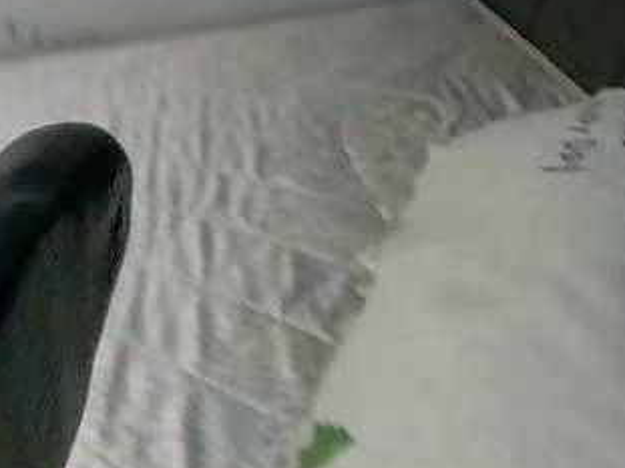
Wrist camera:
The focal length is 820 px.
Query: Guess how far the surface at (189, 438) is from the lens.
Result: 0.637 meters
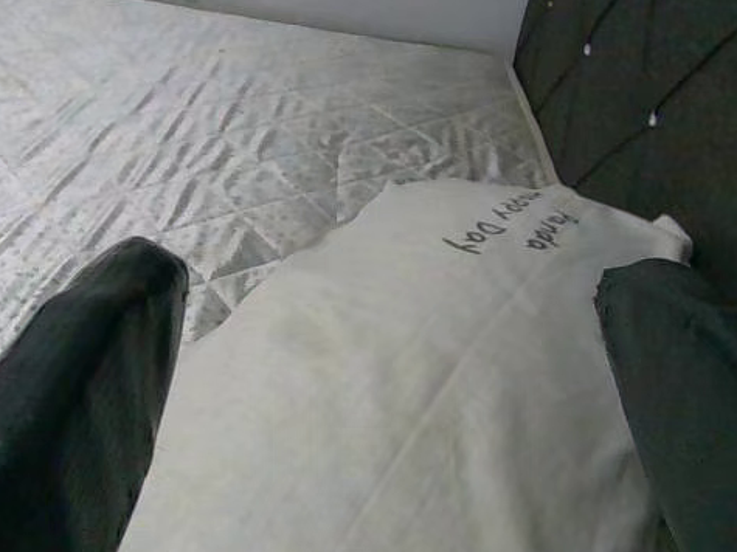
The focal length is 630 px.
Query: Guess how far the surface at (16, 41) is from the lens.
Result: 1.042 meters
